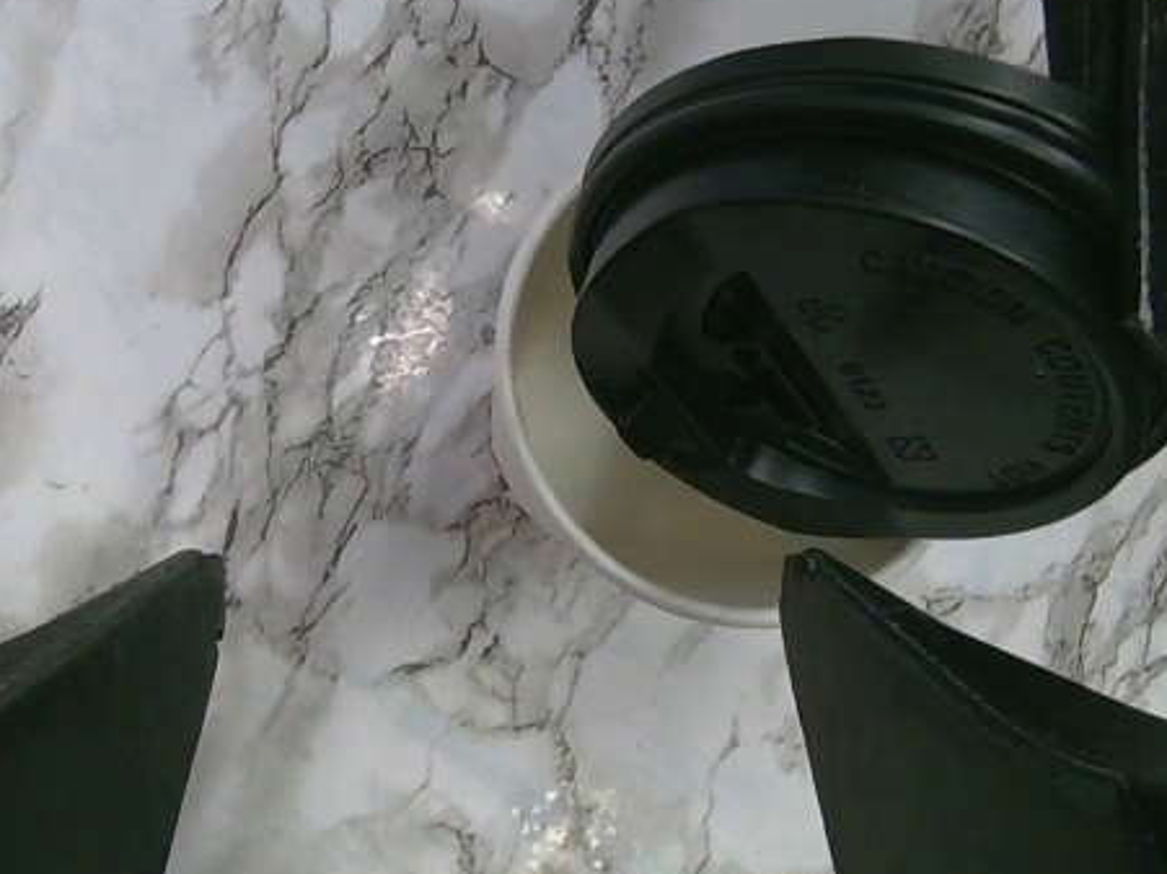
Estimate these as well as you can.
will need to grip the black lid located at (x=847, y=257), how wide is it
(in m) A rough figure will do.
0.06 m
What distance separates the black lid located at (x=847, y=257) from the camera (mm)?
117 mm
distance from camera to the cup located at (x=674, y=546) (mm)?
183 mm
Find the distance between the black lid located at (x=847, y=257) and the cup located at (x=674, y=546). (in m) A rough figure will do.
0.08 m
